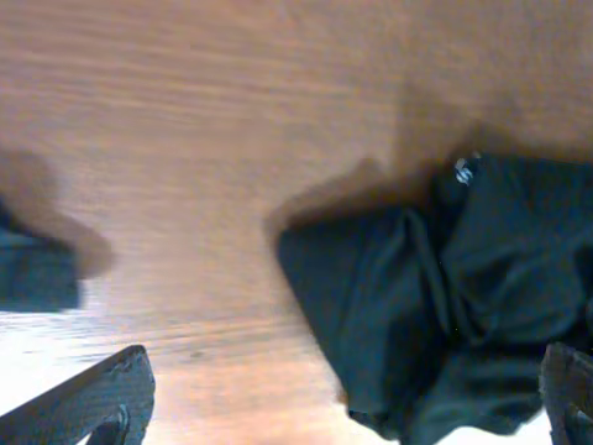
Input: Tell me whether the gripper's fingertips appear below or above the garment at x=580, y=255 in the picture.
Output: Below.
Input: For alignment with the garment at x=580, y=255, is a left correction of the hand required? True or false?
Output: False.
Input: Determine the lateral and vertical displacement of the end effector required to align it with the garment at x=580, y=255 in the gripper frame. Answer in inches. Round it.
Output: 7 in right / 3 in down.
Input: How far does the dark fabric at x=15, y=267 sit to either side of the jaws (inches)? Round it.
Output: 7 in left.
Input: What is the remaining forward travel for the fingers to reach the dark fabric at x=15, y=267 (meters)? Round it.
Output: About 0.11 m.
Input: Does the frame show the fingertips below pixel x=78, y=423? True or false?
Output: False.
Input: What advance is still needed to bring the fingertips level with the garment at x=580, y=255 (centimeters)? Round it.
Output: About 19 cm.
